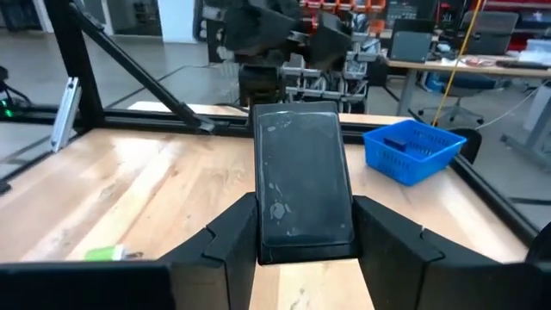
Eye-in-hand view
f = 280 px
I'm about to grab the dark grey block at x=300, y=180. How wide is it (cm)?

3.3 cm

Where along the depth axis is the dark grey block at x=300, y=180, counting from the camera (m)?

0.098 m

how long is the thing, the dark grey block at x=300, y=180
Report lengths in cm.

5.8 cm

